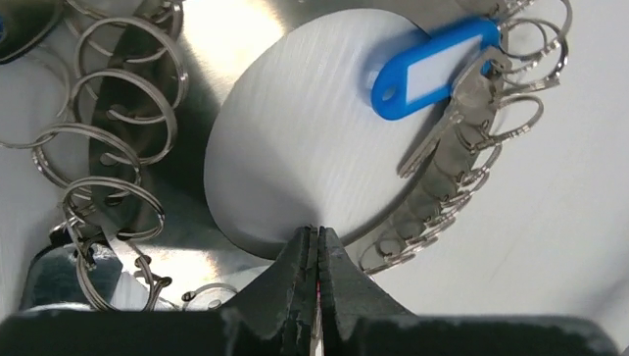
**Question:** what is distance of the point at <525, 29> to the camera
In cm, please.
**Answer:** Looks like 13.8cm.

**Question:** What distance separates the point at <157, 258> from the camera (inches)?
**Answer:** It's roughly 4.7in from the lens.

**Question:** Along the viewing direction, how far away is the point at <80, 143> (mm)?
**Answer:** The camera is 92mm from the point at <80, 143>.

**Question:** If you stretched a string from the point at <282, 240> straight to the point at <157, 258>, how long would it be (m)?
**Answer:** I'd say 0.040m.

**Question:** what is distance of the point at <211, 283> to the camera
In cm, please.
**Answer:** Maybe 13.4cm.

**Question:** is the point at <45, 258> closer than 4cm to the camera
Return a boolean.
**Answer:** False

